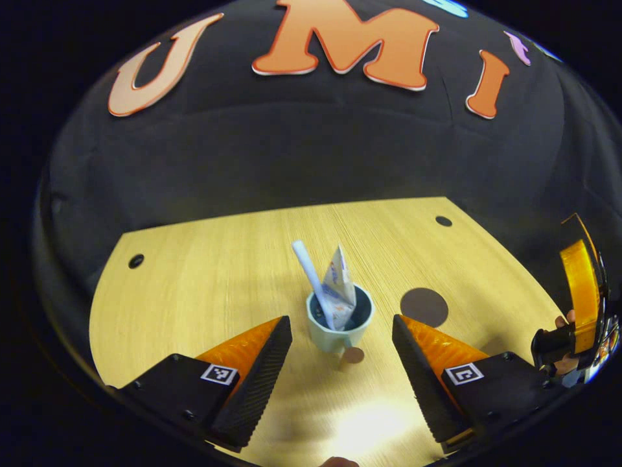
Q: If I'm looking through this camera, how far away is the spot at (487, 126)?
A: 41.0 centimeters, roughly.
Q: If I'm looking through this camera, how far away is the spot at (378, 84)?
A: 34.7 centimeters, roughly.
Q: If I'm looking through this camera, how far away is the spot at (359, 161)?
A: 51.1 centimeters, roughly.
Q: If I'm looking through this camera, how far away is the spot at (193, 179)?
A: 47.7 centimeters, roughly.
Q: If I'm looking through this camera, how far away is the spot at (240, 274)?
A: 44.1 centimeters, roughly.
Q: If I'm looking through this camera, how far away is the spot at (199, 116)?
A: 35.4 centimeters, roughly.
